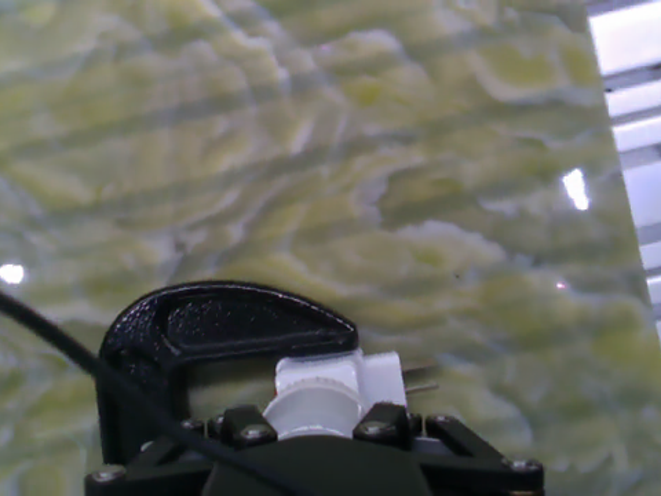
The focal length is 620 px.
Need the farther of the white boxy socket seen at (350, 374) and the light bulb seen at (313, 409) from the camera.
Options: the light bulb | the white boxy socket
the white boxy socket
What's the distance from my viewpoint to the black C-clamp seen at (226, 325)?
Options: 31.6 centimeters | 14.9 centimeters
31.6 centimeters
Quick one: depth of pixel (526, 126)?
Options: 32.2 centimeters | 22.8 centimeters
32.2 centimeters
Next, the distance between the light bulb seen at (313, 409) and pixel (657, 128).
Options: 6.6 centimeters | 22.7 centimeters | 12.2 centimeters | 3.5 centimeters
22.7 centimeters
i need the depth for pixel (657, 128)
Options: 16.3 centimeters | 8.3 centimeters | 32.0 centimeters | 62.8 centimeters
32.0 centimeters
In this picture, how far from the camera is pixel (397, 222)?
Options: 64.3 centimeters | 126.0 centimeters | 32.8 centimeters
32.8 centimeters
